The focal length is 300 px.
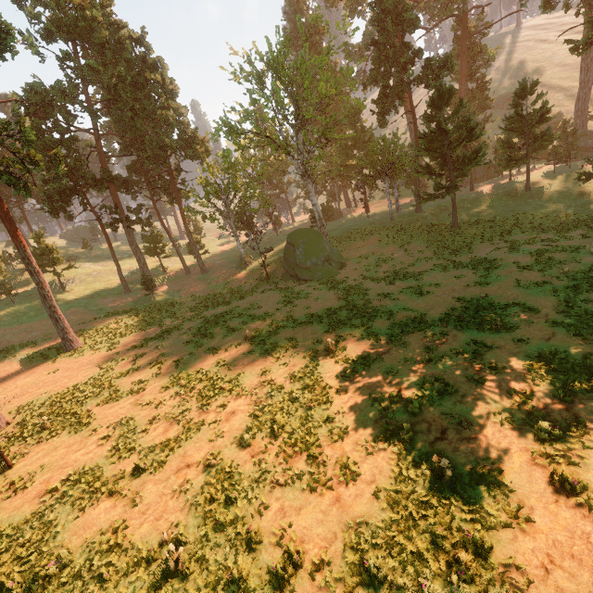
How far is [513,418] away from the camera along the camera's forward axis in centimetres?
1038

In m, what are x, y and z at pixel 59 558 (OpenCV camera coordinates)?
(-7.47, 8.26, 9.35)

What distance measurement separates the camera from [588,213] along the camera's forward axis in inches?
1109

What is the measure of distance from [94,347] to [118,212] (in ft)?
65.5

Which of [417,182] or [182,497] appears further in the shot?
[417,182]

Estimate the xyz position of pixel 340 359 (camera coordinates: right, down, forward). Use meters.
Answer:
(2.38, 3.42, 16.00)

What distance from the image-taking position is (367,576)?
23.3ft

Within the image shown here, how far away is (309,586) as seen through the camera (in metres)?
7.33

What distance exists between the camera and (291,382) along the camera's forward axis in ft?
50.0

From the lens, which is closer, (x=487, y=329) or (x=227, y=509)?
(x=227, y=509)

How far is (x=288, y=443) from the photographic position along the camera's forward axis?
11500 mm

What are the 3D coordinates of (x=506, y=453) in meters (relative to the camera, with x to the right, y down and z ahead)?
(6.53, 4.88, 9.22)

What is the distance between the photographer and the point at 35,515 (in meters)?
11.0

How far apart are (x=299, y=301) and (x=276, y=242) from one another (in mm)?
24614

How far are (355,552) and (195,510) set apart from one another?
5333mm

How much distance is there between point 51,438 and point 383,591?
1687cm

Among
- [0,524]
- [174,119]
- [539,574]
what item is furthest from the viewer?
[174,119]

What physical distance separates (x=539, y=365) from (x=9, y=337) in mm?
43811

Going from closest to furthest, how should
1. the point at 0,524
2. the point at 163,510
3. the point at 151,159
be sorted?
the point at 163,510 → the point at 0,524 → the point at 151,159

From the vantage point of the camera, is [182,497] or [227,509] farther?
[182,497]

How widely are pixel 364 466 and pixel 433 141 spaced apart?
32.2 m

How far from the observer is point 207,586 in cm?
777

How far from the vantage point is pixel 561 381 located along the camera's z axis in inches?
448
